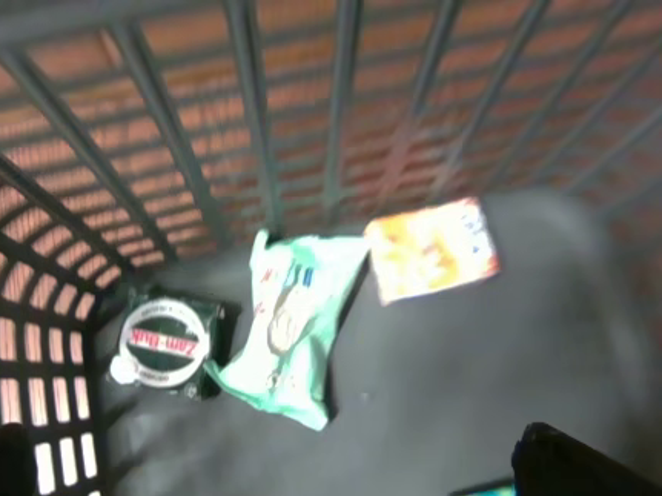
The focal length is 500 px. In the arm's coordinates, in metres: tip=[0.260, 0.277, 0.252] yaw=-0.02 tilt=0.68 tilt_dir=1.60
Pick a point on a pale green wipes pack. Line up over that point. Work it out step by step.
Pale green wipes pack: pixel (304, 267)
Where the gripper would land: (282, 409)
Offset right in the picture ≈ 0.014 m
Offset up in the picture ≈ 0.089 m
Picture right, in the arm's axes = (cos(yaw), sin(yaw)) = (cos(-0.02), sin(-0.02)) = (1.000, -0.020)
Picture up, in the arm's axes = (-sin(yaw), cos(yaw)) = (0.020, 1.000)
Move = offset right × picture right + offset up × picture up = 0.014 × (1.000, -0.020) + 0.089 × (0.020, 1.000) = (0.016, 0.089) m
Goal = tip + move = (0.260, 0.277) + (0.016, 0.089) = (0.276, 0.366) m
Distance to move = √(0.016² + 0.089²) = 0.090 m
Lined up to begin with (within 0.02 m)? 0.090 ≥ 0.02, so no
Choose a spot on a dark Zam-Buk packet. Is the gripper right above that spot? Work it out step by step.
Dark Zam-Buk packet: pixel (171, 324)
Where the gripper would land: (282, 409)
Offset right in the picture ≈ -0.072 m
Offset up in the picture ≈ 0.053 m
Picture right, in the arm's axes = (cos(yaw), sin(yaw)) = (cos(-0.02), sin(-0.02)) = (1.000, -0.020)
Picture up, in the arm's axes = (-sin(yaw), cos(yaw)) = (0.020, 1.000)
Move = offset right × picture right + offset up × picture up = -0.072 × (1.000, -0.020) + 0.053 × (0.020, 1.000) = (-0.071, 0.054) m
Goal = tip + move = (0.260, 0.277) + (-0.071, 0.054) = (0.189, 0.331) m
Distance to move = √((-0.071)² + 0.054²) = 0.089 m
Lined up (within 0.02 m)? 0.089 ≥ 0.02, so no
